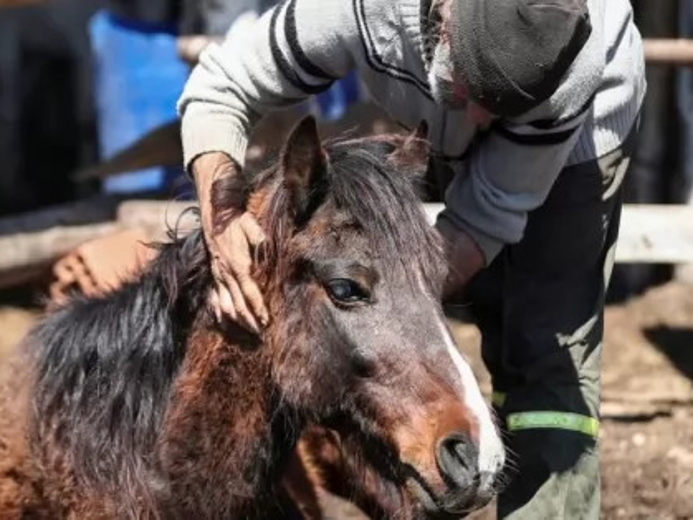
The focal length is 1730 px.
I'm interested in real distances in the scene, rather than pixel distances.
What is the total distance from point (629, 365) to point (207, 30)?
220 cm

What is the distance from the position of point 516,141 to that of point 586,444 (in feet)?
2.95

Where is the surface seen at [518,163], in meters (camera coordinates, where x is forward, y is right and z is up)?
(3.97, 0.39, 0.22)

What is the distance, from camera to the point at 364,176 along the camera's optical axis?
3634 millimetres

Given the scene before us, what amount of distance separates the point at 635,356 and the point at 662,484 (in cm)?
151

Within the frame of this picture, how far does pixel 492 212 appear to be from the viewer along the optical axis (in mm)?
4041

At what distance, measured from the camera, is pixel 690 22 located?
762 centimetres

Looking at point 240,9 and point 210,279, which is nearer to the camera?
point 210,279

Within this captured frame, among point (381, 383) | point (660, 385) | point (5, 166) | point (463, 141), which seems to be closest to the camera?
point (381, 383)

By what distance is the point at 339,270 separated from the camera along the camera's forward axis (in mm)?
3529

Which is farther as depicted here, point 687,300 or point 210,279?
point 687,300

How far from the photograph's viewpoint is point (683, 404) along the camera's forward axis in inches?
264

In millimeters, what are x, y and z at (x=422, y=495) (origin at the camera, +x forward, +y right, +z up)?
(3411, 150, -465)

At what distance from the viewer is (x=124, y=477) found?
151 inches

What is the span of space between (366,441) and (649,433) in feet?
9.88

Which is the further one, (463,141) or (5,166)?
(5,166)

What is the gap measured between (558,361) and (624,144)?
572 millimetres

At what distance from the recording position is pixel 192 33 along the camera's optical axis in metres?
7.36

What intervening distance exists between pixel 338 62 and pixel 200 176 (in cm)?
46

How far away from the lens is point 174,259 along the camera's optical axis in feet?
12.8

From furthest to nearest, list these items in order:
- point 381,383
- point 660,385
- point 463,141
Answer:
point 660,385 → point 463,141 → point 381,383

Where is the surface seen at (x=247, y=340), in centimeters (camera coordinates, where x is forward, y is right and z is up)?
(372, -21, -17)

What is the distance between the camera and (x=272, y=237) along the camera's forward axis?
361cm
